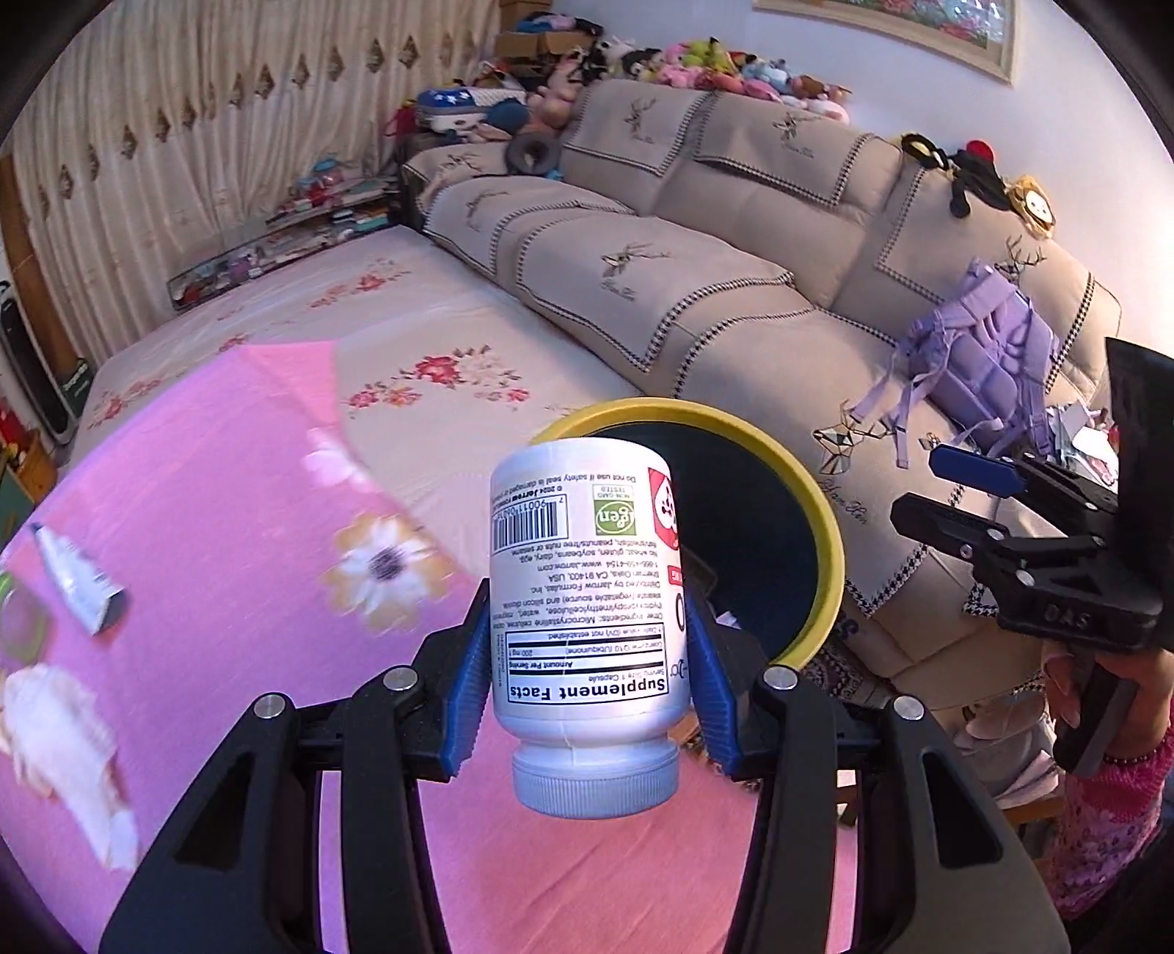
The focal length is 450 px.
| the bottle at [585, 551] aperture needed | 1.6 inches |
